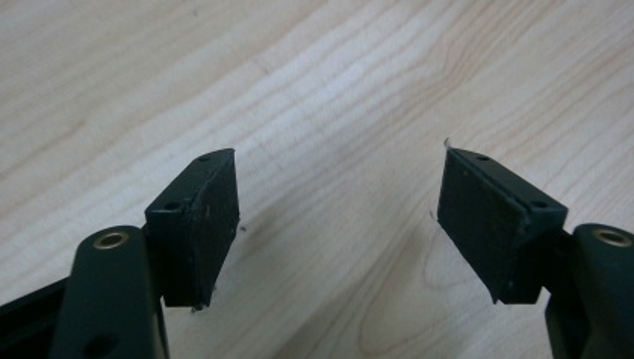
Tell me the distance between the camera and point (x=9, y=247).

11.4 cm.

Would you say point (x=317, y=85) sits under 30 cm away from the camera? Answer yes or no.

Yes.

What's the distance to point (x=56, y=187) from the camera position?

12.2 cm.

From where this photo was taken, how far away is point (x=365, y=129)?

13.0 cm.

What is the depth value of point (x=96, y=82)?

13.6 cm.

